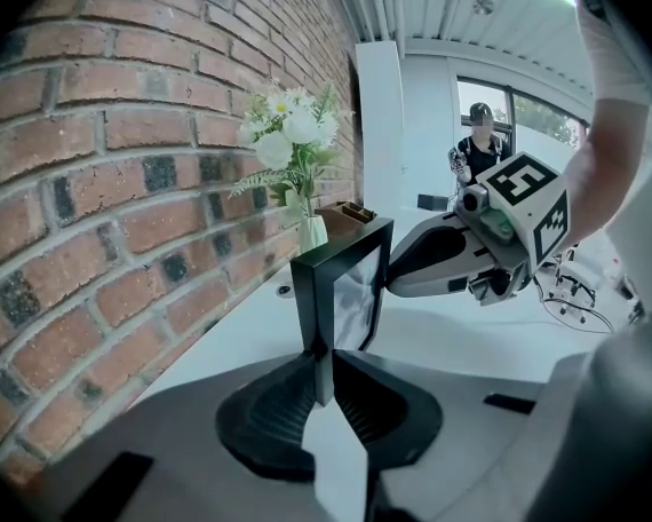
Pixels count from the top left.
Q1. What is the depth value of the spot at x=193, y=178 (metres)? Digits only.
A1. 0.184

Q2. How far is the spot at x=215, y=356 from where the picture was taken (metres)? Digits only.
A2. 0.186

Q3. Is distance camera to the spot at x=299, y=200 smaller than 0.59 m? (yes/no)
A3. yes

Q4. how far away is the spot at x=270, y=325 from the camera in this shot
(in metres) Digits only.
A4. 0.241

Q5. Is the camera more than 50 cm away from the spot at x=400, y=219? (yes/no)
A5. yes

